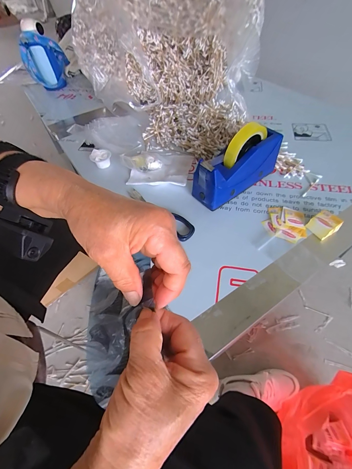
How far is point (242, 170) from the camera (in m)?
0.45
